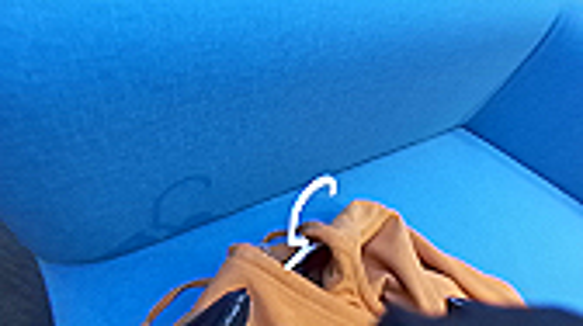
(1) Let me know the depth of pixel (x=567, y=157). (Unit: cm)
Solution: 77 cm.
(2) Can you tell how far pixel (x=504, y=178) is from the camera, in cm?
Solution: 75 cm.
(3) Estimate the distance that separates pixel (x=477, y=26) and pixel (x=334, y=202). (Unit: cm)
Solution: 37 cm.
